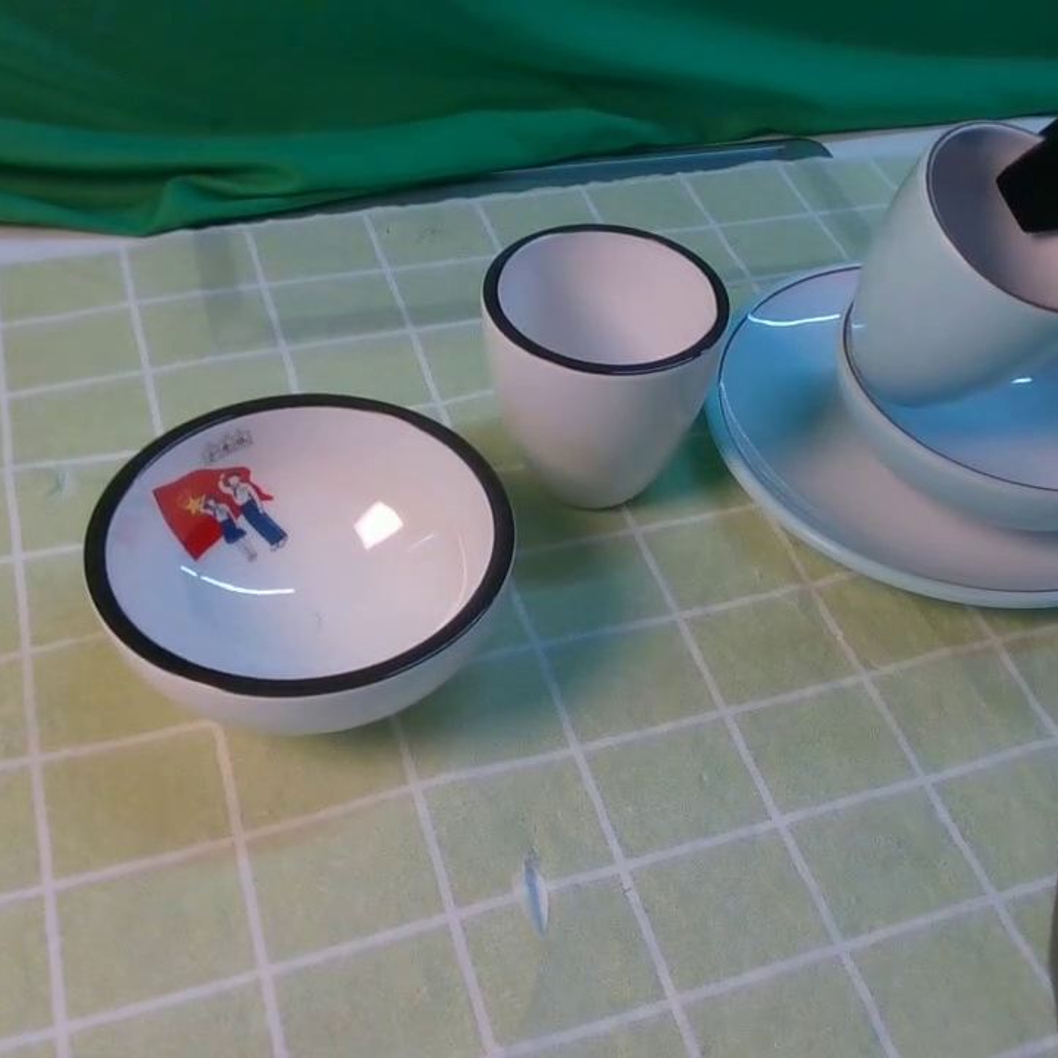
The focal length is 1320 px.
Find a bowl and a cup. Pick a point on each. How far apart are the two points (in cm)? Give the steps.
Bowl: at (300, 531), depth ≈ 40.9 cm
Cup: at (601, 299), depth ≈ 43.8 cm
Difference across the image ≈ 12.0 cm
Depth difference = 43.8 − 40.9 = 2.9 cm
Distance = √(difference across the image² + depth difference²) = √(12.0² + 2.9²) = 12.3 cm
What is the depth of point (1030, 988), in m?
0.348
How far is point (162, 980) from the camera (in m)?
0.325
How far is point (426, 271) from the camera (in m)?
0.532
